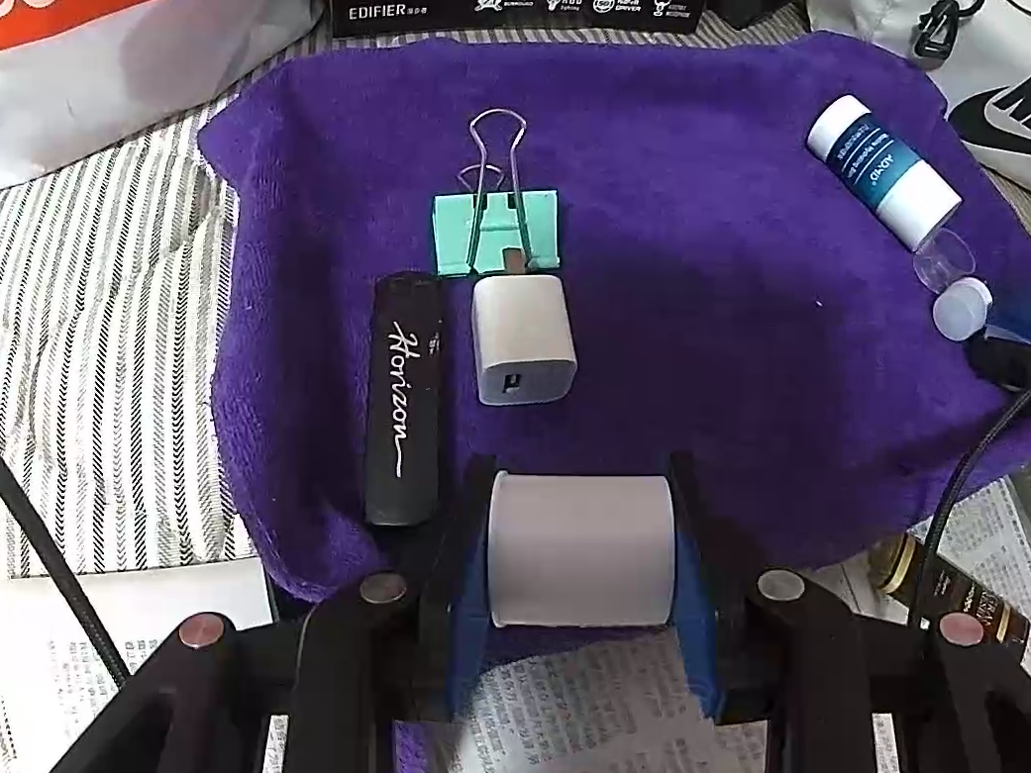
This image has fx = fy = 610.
The purple towel seen at (688, 245) and the white charger plug seen at (522, 339): which of them is farther from the lens?
The purple towel sits farther back.
The black tube marked Horizon seen at (407, 399) and the white cylinder seen at (581, 552): which of them is farther from the lens?
The black tube marked Horizon sits farther back.
The grey Nike bag seen at (1016, 16) and the dark bottle seen at (944, 590): which of them is farther from the lens?
The grey Nike bag sits farther back.
The blue-and-white jar seen at (879, 173) and the teal binder clip seen at (496, 220): which of them is farther from the lens?
The blue-and-white jar sits farther back.
Edge to edge, how wide is the white charger plug seen at (522, 339)?
Maybe 2.7 cm.
What is the true length of the white charger plug seen at (522, 339), not its size in pixels?
I'd put the white charger plug seen at (522, 339) at 4.7 cm.
What's the distance to the white cap seen at (957, 288) from the camera position?
The white cap seen at (957, 288) sits about 22.7 cm away.
